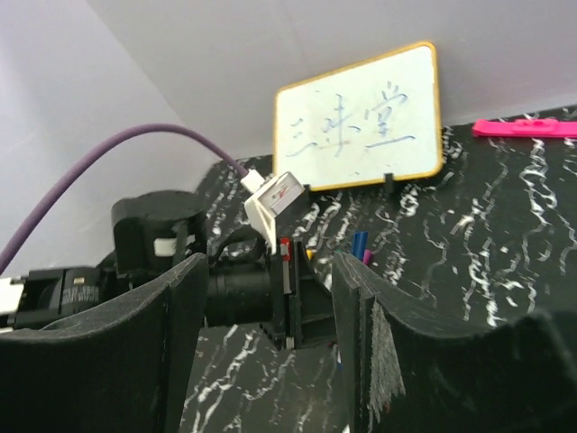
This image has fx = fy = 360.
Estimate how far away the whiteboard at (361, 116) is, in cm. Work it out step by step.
True size ~ 29.4 cm
Opposite edges: (275, 127), (439, 108)
Size in the image = sqrt((439 - 275)**2 + (127 - 108)**2) = 165 px
Depth = focal length * true size / size in the image = 360 * 29.4 / 165 = 64.1 cm
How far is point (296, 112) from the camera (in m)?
0.661
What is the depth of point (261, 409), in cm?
42.4
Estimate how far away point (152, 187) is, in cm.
84.5
